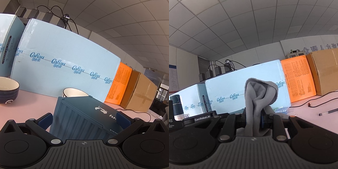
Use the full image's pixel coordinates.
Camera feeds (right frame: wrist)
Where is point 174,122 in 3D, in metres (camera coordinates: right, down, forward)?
(-0.168, 0.080, 0.143)

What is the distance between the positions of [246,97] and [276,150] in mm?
71

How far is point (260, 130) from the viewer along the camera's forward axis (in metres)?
0.102

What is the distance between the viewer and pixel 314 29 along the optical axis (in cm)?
315.8

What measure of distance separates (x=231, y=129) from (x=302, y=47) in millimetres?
4846

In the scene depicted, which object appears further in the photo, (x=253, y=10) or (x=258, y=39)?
(x=258, y=39)

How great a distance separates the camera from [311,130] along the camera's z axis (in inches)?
2.23

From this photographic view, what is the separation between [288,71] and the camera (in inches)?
24.27

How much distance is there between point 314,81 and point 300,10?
2731mm

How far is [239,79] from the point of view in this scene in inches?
21.78

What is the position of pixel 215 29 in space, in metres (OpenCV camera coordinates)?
(-1.053, -1.564, 2.249)

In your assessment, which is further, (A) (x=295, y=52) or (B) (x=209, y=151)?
(A) (x=295, y=52)

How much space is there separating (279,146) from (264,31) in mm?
3630

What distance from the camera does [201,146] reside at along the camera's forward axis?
42 mm

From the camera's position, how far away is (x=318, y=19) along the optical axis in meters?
2.303

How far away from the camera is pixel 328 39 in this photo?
142.32 inches

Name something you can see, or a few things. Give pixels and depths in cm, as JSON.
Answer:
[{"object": "pen", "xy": [332, 111], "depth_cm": 25.9}, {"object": "grey cloth", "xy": [258, 93], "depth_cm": 11.3}]

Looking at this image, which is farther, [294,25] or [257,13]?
[294,25]
